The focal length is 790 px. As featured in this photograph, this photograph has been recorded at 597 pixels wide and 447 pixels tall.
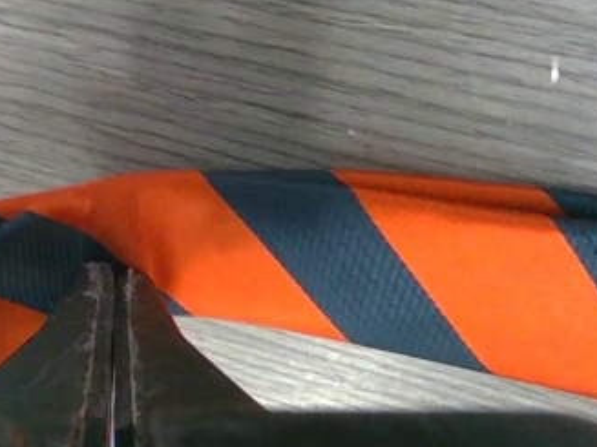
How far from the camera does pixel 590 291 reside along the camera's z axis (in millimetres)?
139

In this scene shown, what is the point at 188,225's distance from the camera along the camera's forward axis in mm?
144

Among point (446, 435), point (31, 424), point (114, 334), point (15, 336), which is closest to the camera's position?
point (446, 435)

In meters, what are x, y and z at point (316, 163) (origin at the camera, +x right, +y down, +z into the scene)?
(0.003, -0.011, 0.147)

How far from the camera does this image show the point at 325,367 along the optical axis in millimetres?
172

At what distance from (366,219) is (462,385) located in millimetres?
47

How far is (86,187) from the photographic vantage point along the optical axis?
142mm

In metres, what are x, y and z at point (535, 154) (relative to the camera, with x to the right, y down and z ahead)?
(0.038, -0.011, 0.139)

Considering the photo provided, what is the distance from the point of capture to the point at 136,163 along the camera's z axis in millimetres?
154

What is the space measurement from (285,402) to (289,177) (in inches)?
2.37

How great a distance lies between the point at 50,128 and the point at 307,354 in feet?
0.23

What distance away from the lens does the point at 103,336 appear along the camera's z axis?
0.10 m

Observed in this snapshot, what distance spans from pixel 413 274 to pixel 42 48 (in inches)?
3.14

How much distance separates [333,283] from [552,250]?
1.40 inches

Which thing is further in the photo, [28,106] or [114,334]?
[28,106]

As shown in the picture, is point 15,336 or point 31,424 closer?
point 31,424

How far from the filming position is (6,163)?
0.16 meters

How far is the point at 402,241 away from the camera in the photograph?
140mm

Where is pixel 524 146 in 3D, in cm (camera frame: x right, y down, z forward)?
(3.6, -1.3, 13.9)

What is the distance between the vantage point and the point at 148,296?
0.13m

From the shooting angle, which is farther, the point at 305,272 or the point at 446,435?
the point at 305,272

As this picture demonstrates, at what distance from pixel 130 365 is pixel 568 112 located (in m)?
0.08

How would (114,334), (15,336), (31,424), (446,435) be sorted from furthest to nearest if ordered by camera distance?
1. (15,336)
2. (114,334)
3. (31,424)
4. (446,435)
